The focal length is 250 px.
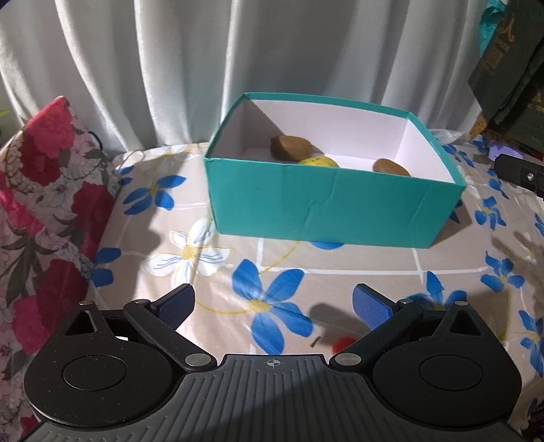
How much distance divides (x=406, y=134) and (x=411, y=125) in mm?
22

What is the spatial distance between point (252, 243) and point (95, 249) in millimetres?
216

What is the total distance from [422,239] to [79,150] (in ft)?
1.606

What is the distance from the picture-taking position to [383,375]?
52mm

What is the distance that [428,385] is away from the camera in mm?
45

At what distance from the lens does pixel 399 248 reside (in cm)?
29.9

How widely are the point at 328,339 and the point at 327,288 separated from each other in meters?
0.058

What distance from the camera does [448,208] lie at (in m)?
0.243

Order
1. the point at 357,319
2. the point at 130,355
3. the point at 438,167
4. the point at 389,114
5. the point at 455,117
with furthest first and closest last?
the point at 455,117
the point at 389,114
the point at 438,167
the point at 357,319
the point at 130,355

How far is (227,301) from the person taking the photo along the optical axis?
0.826ft

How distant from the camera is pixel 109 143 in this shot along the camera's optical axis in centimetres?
42.8

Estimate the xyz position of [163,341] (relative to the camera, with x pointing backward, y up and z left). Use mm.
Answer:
(-67, -36, 34)

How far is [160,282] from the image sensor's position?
26.2cm

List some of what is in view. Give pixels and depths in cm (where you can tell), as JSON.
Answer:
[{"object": "small red fruit", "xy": [343, 344]}, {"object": "red-flowered cushion", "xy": [44, 204]}, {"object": "teal box", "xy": [333, 211], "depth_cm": 26.3}]

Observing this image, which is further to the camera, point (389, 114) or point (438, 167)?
point (389, 114)

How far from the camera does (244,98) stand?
0.374 meters

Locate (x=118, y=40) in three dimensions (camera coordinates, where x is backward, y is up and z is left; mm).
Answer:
(-293, 321, 268)

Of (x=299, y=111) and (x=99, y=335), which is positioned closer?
(x=99, y=335)
